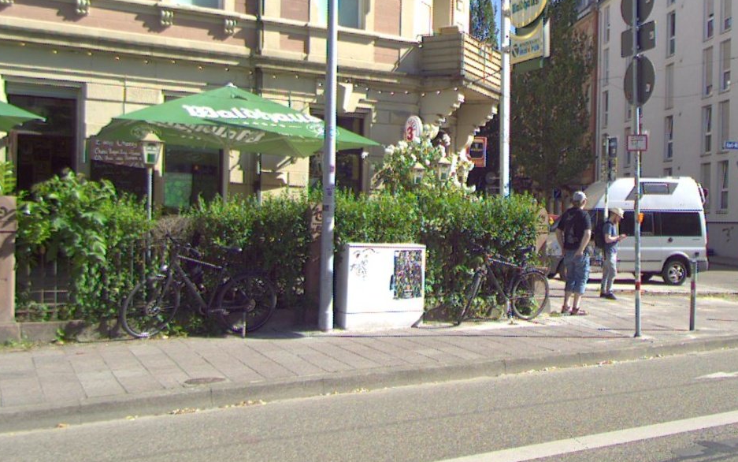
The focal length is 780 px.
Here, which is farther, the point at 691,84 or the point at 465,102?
the point at 691,84

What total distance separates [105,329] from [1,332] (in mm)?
1033

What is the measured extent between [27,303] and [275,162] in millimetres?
7440

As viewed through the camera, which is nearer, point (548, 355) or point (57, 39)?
point (548, 355)

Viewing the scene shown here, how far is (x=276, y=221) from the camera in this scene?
31.4ft

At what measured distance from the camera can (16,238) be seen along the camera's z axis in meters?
8.45

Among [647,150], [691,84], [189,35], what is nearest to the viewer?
[189,35]

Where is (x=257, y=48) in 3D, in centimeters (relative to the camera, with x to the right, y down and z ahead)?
(-215, -345, 1544)

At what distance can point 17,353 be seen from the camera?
7.94 meters

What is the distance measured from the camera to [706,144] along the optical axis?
35.8 metres

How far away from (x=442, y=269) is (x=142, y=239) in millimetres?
3943

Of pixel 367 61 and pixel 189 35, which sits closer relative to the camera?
pixel 189 35

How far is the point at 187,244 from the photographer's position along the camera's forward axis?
923 cm

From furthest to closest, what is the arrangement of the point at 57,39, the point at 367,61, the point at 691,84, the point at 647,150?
the point at 647,150 → the point at 691,84 → the point at 367,61 → the point at 57,39

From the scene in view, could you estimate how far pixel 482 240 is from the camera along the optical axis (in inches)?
431

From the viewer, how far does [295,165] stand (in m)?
15.9

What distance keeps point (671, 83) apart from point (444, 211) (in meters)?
33.1

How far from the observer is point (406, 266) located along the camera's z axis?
1009 cm

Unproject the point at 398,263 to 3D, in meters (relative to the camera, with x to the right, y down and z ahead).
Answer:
(0.39, 0.41, 10.00)

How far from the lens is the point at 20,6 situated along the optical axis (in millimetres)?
13816

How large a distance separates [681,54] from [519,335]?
1339 inches

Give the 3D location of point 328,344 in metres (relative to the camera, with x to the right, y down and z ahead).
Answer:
(-0.42, 1.17, 8.40)

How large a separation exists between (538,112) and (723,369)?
19.8 m
